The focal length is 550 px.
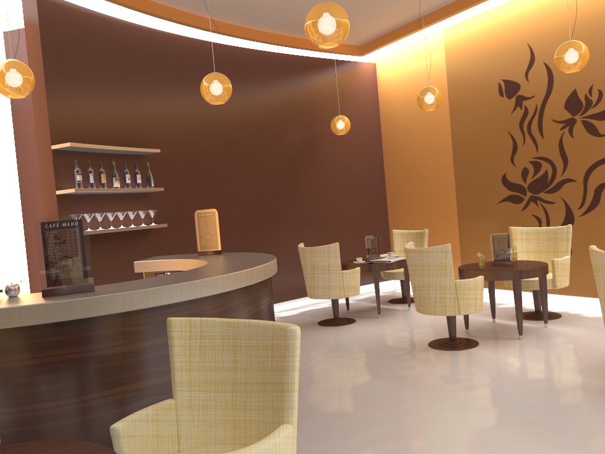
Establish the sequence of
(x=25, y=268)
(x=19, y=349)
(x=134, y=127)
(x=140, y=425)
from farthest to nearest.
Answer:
(x=134, y=127)
(x=25, y=268)
(x=19, y=349)
(x=140, y=425)

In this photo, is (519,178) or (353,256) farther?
(353,256)

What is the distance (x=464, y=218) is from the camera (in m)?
8.03

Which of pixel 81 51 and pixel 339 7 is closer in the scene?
pixel 339 7

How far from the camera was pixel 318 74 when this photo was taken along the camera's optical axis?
8652 millimetres

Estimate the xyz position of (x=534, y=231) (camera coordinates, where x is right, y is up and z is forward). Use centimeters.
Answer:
(275, -6, 653)

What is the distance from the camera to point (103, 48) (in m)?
6.07

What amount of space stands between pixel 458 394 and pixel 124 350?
244cm

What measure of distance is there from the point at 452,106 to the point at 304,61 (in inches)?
92.6

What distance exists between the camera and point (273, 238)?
8.03m

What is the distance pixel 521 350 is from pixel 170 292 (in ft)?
11.4

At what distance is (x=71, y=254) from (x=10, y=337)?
0.50 m

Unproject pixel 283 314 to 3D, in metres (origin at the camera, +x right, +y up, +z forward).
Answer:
(-0.27, -1.22, 7.64)

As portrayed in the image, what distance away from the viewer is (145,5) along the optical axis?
6.27 metres

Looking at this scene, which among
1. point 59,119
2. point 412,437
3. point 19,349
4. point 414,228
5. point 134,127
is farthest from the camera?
point 414,228

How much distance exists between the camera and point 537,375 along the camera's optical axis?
4262mm

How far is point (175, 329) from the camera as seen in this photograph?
2.38 m

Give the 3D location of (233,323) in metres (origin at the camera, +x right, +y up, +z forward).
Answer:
(-0.30, -0.42, 2.38)

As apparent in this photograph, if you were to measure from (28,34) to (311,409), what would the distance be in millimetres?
4478

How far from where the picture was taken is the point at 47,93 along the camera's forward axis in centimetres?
538

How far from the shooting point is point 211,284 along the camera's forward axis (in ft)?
10.2

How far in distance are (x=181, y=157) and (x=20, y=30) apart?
230cm

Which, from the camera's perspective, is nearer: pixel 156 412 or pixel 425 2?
pixel 156 412
